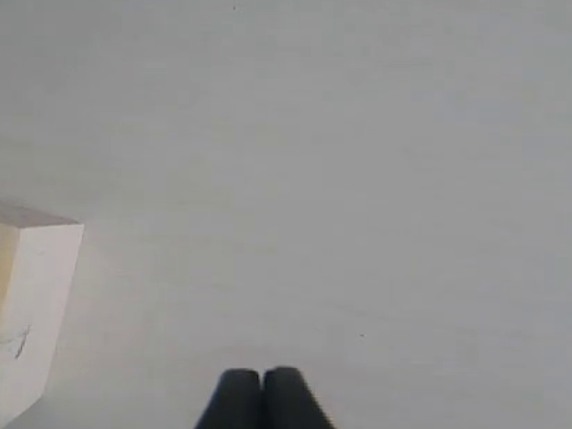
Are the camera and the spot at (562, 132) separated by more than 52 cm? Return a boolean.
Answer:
False
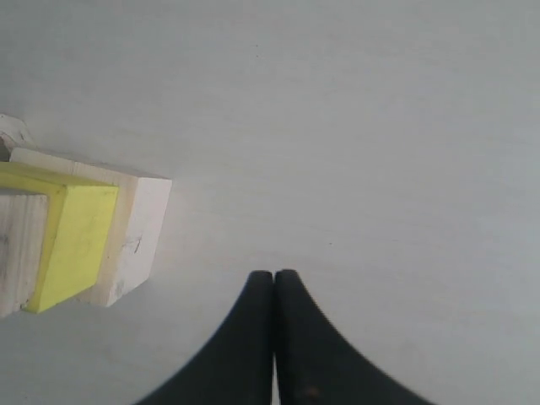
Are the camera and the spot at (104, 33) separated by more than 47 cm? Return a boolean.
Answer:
False
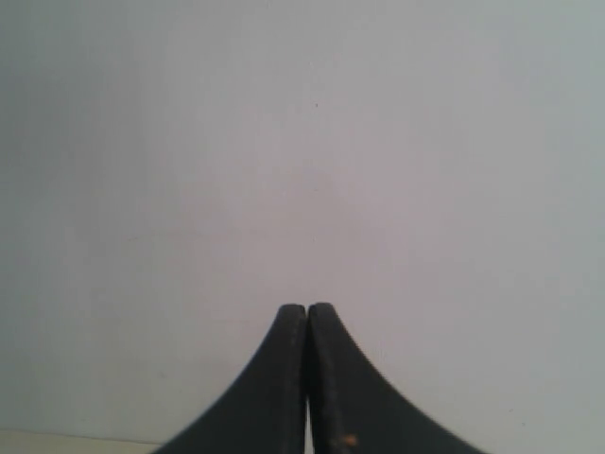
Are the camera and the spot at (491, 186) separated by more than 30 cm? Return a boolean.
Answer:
True
